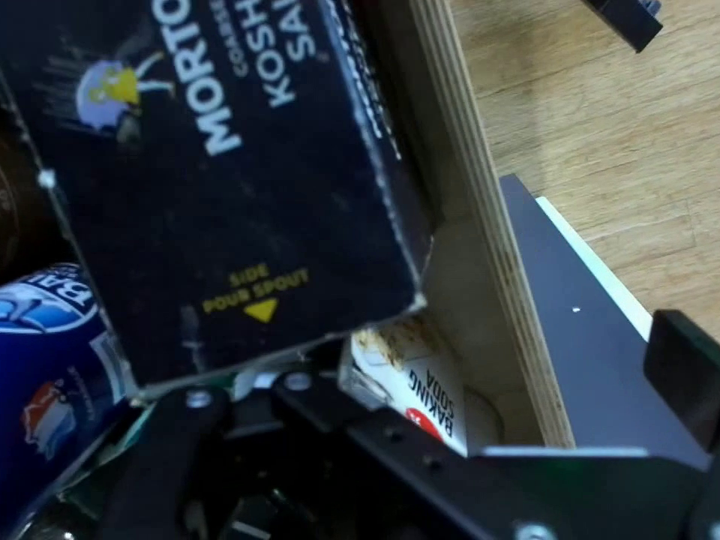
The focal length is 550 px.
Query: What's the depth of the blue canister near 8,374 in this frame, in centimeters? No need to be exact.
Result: Approximately 18 centimeters.
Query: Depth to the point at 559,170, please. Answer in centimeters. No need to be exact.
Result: Depth: 140 centimeters.
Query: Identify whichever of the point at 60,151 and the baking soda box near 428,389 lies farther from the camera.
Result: The baking soda box near 428,389, it's more distant.
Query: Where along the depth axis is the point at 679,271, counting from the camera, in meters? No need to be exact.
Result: That's 1.44 meters.
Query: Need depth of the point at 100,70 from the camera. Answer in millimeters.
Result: Close to 121 millimeters.
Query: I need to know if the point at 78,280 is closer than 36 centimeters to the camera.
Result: Yes.
